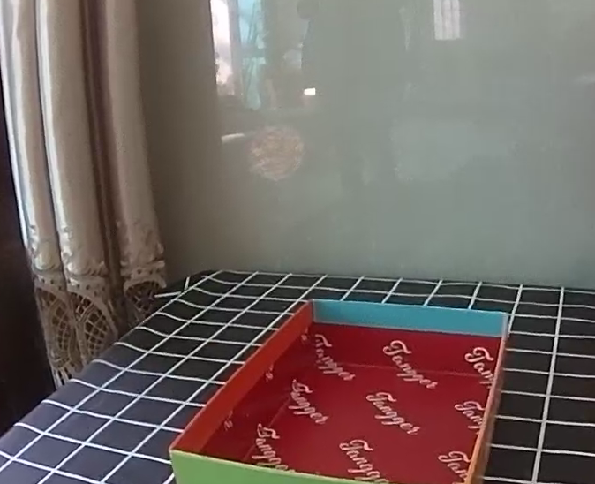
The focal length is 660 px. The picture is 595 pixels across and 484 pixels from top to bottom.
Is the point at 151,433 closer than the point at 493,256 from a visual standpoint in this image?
Yes

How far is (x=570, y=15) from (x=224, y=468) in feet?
1.910

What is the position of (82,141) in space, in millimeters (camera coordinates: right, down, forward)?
(-260, -125, 762)

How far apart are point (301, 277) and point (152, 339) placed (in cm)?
21.7

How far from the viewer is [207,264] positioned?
892 millimetres

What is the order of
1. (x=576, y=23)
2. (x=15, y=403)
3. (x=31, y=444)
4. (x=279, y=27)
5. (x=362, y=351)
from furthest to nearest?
1. (x=15, y=403)
2. (x=279, y=27)
3. (x=576, y=23)
4. (x=362, y=351)
5. (x=31, y=444)

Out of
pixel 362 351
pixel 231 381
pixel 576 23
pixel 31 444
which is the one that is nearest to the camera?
pixel 231 381

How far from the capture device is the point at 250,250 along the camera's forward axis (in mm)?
863

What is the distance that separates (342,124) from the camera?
77.5 centimetres

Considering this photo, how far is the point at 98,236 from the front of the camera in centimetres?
79.1

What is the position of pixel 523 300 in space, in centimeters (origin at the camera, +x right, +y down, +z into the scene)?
(23.7, 5.9, 66.2)

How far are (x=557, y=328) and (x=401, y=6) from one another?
0.398 metres

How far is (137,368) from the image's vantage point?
1.933ft

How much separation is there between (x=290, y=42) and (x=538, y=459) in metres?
0.568

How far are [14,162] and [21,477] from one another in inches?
18.78

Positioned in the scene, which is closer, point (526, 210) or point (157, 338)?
point (157, 338)

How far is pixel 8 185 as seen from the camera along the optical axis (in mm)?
862

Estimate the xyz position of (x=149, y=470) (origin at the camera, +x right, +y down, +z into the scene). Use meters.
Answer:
(-0.106, 0.153, 0.428)

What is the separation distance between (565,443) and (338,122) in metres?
0.482

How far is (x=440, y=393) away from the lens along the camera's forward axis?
491 millimetres

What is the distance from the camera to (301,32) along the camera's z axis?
76.8cm

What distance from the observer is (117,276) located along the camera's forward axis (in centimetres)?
82.5

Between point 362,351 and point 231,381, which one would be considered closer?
point 231,381
